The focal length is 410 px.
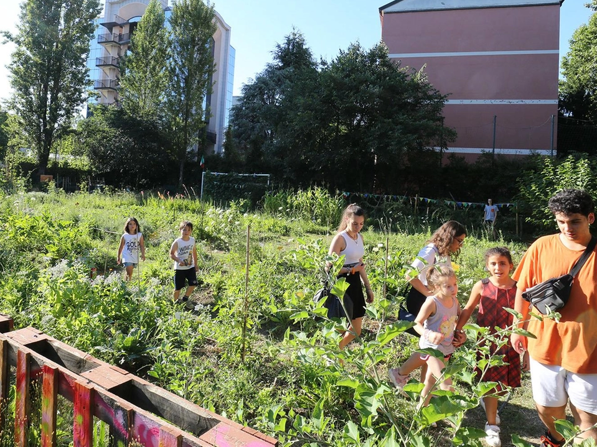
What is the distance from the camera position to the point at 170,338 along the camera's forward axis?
3.21 meters

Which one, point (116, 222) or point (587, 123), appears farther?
point (587, 123)

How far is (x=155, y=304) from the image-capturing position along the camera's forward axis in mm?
3761

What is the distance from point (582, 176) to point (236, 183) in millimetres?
12909

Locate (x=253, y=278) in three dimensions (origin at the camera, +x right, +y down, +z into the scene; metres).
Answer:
(-0.52, 0.65, 4.94)

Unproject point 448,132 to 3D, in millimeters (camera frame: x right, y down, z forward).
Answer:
(6147, -3738, 16460)

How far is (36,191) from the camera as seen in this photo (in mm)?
16099

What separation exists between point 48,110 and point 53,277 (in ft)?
83.5

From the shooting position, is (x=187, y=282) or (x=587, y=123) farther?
(x=587, y=123)

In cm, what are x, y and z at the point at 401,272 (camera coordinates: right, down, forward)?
(83, 39, 325)

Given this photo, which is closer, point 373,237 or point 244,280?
point 244,280

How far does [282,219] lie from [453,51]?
55.1 ft

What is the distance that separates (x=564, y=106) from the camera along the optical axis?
21.1 m

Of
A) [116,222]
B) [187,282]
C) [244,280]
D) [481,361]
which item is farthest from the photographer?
[116,222]

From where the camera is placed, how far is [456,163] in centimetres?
1766

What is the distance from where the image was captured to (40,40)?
81.5 feet

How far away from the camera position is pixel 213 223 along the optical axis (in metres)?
8.58

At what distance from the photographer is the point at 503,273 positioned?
2845 mm

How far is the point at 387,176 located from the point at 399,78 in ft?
13.3

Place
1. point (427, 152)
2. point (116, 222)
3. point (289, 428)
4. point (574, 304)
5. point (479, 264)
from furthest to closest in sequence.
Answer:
point (427, 152)
point (116, 222)
point (479, 264)
point (289, 428)
point (574, 304)

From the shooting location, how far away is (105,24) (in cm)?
4264

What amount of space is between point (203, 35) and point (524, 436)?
26489mm

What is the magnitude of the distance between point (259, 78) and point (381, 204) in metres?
15.5
